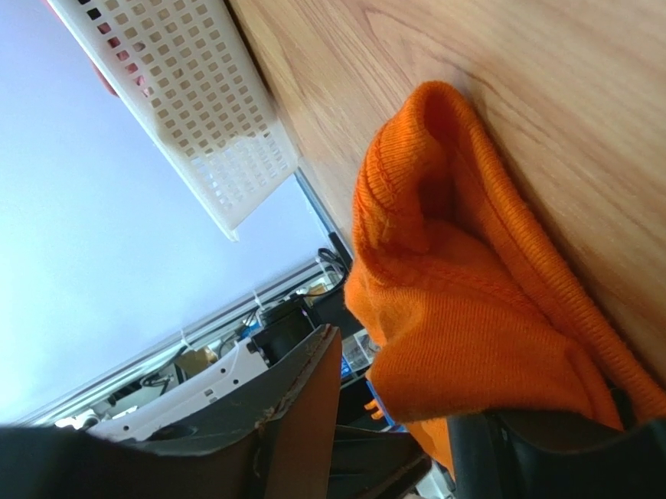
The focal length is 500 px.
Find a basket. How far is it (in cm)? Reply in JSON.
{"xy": [161, 44], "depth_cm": 37.5}
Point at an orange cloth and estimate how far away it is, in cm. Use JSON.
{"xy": [471, 304], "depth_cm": 9.8}
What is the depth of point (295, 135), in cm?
47.1
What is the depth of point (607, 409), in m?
0.088
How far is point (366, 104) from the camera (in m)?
0.167
